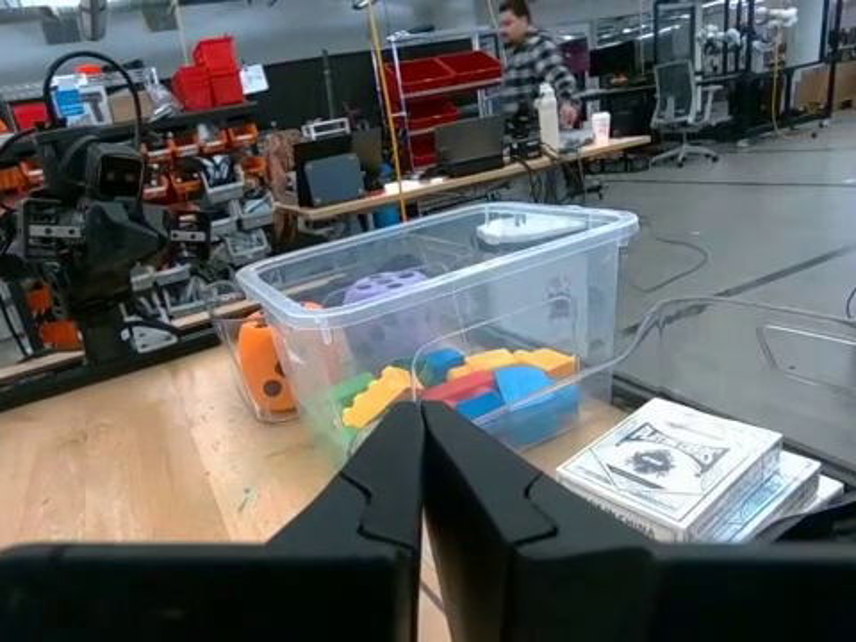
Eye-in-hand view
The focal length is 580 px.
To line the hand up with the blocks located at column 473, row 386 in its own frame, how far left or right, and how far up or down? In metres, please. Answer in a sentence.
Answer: In the tool frame, pointing the fingers straight at the blocks located at column 473, row 386 calls for a shift of 0.063 metres to the right and 0.110 metres down.
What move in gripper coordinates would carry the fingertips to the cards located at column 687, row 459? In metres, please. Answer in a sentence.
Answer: The fingertips will meet the cards located at column 687, row 459 after a gripper-frame move of 0.150 metres to the right, 0.104 metres down and 0.143 metres forward.
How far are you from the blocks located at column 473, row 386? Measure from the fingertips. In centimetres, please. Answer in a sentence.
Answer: From the fingertips, the distance to the blocks located at column 473, row 386 comes to 26.7 centimetres.
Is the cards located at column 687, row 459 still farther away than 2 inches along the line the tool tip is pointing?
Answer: Yes.
